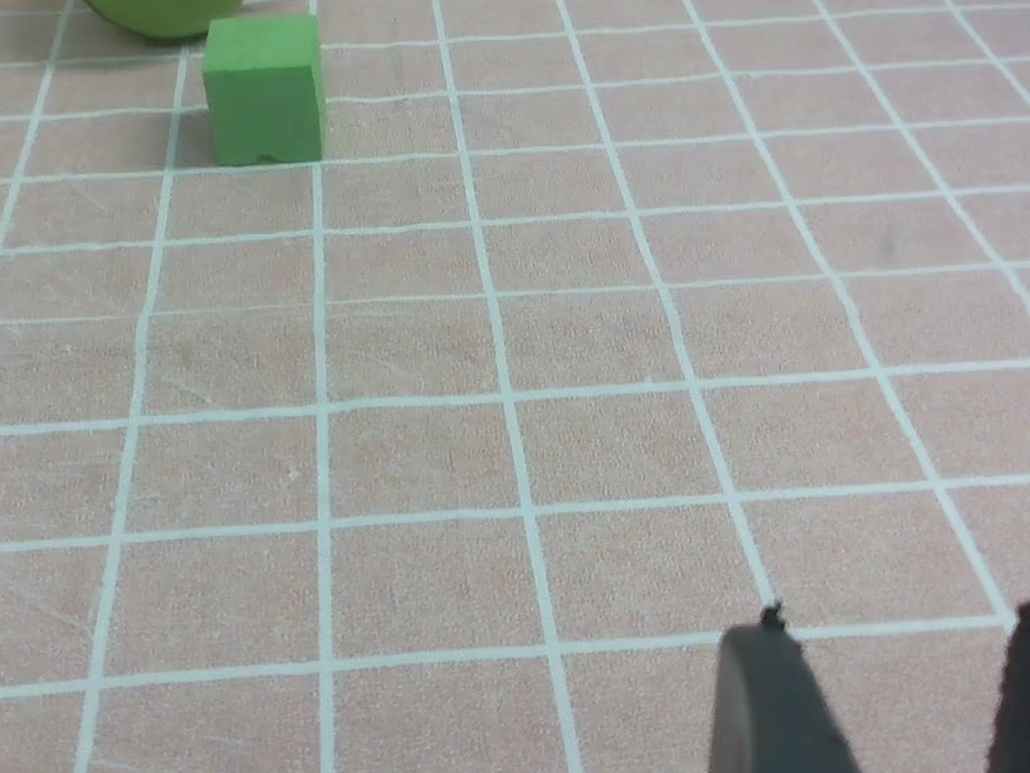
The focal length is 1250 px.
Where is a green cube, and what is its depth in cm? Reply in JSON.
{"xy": [262, 50], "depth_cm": 39.1}
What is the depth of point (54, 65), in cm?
45.9
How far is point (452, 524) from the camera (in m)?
0.289
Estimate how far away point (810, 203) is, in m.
0.377
